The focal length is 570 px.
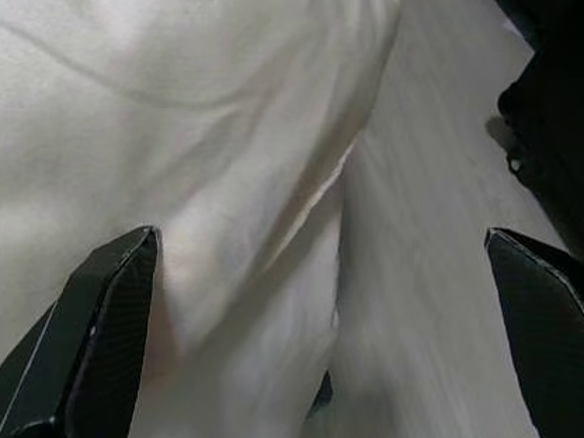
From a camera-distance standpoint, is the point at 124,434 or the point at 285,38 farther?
the point at 285,38

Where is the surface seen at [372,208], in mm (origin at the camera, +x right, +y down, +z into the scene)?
(97, -14, 680)

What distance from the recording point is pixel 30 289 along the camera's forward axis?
96 millimetres

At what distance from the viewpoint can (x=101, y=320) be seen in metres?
0.080

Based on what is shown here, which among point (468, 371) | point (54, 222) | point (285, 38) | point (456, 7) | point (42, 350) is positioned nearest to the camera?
point (42, 350)

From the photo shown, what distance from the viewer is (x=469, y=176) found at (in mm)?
724

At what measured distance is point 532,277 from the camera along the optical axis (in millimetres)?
97

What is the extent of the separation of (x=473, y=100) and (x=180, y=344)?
0.757 m

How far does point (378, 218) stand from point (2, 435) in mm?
624

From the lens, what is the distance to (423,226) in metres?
0.675

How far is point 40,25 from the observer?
0.099m

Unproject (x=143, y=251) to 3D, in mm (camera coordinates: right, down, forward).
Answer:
(-27, 6, 102)

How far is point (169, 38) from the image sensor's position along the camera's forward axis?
4.40 inches

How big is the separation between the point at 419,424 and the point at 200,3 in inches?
20.09

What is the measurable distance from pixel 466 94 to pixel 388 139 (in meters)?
0.155

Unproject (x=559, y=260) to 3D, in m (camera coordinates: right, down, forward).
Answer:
(0.044, 0.007, 0.094)

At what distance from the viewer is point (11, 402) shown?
0.069m

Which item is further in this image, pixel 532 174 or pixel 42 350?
pixel 532 174

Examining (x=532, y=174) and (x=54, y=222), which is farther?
(x=532, y=174)

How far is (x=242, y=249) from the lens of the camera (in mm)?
128

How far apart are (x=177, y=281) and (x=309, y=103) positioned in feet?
0.194

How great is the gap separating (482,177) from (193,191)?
2.175 ft

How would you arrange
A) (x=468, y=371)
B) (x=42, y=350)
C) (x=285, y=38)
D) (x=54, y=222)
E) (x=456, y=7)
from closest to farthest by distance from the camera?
(x=42, y=350) → (x=54, y=222) → (x=285, y=38) → (x=468, y=371) → (x=456, y=7)
